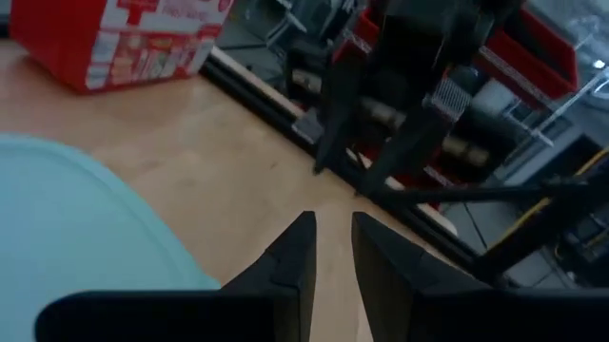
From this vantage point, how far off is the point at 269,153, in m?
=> 0.47
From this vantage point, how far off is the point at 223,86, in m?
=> 0.54
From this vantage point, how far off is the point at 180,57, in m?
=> 0.43
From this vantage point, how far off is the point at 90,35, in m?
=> 0.28
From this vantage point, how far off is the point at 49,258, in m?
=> 0.13
